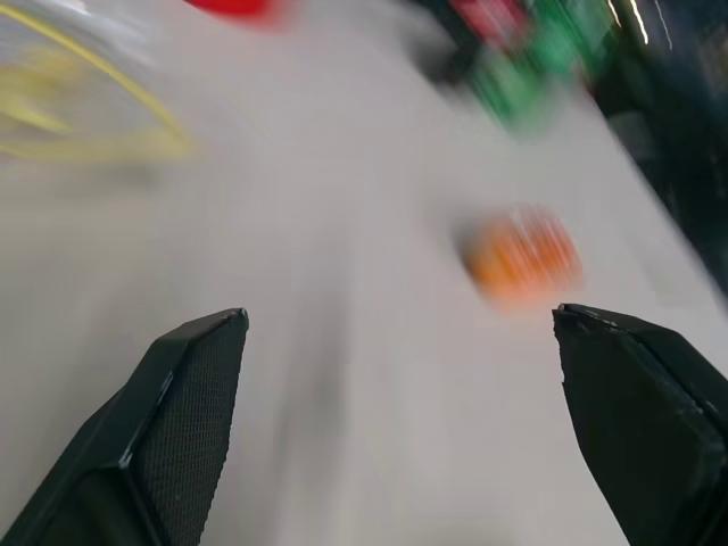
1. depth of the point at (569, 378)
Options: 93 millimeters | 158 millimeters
93 millimeters
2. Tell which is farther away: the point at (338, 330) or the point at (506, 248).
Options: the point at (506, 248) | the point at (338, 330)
the point at (506, 248)
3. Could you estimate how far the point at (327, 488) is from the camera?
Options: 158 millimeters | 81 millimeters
158 millimeters
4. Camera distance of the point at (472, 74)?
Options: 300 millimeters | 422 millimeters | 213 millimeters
422 millimeters
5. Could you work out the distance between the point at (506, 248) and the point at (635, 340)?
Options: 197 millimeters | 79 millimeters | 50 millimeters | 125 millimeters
197 millimeters
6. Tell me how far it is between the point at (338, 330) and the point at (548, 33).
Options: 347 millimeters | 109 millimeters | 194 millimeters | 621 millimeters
347 millimeters
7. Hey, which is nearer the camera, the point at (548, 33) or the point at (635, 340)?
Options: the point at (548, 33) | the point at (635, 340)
the point at (635, 340)
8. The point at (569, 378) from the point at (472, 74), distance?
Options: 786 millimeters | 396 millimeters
396 millimeters
